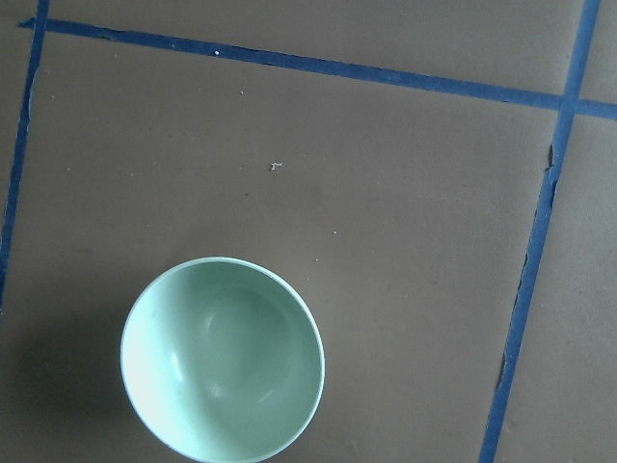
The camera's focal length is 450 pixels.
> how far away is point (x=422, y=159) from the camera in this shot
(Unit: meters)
The camera is 0.317 meters from point (x=422, y=159).
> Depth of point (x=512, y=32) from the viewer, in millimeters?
Around 305 millimeters.
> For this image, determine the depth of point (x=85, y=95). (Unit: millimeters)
Approximately 349 millimeters.
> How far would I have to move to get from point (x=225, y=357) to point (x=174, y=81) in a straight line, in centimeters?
It's about 21.1 centimeters.
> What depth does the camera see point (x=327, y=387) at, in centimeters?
Somewhere near 33.4 centimeters.
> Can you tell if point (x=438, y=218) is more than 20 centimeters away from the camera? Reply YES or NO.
YES
